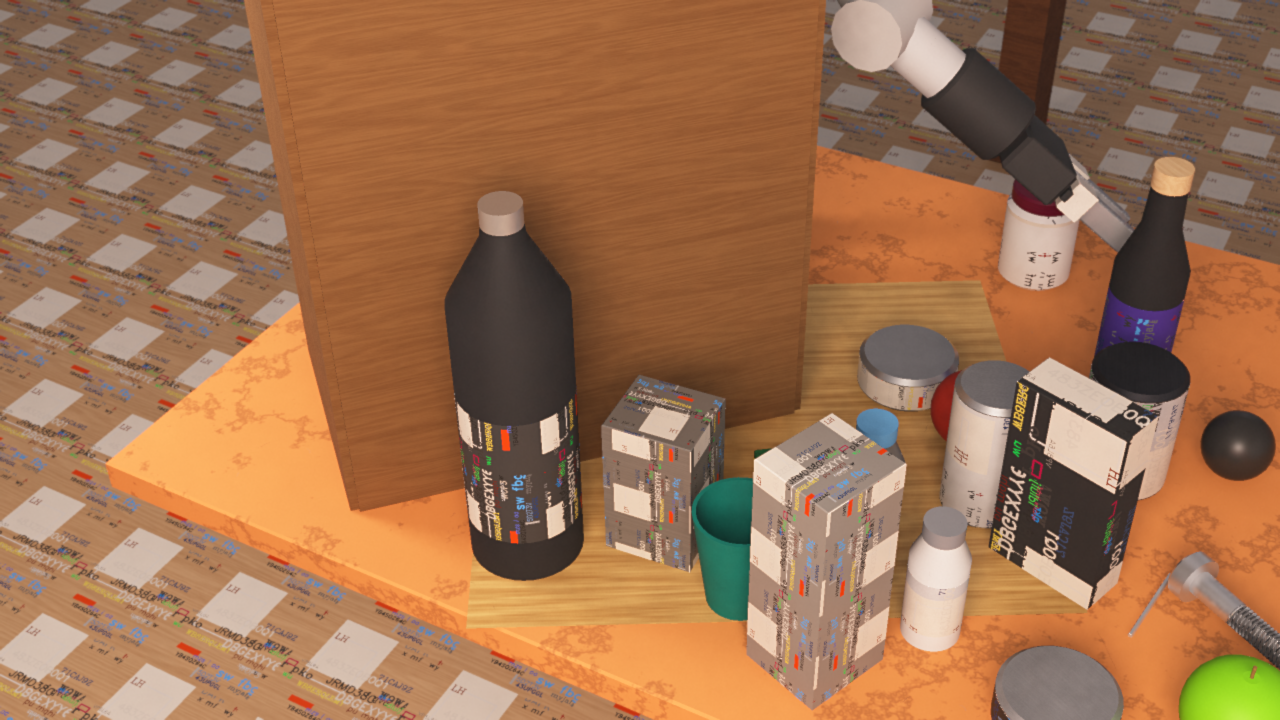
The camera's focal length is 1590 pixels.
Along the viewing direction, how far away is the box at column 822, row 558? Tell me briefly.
I'd say 3.3 feet.
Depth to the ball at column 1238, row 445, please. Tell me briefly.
About 4.1 feet from the camera.
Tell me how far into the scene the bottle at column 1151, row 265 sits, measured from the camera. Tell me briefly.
That's 4.1 feet.
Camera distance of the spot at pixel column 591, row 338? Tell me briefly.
Depth: 4.1 feet.
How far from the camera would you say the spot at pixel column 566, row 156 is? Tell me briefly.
3.7 feet from the camera.
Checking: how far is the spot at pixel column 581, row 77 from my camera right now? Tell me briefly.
3.6 feet from the camera.
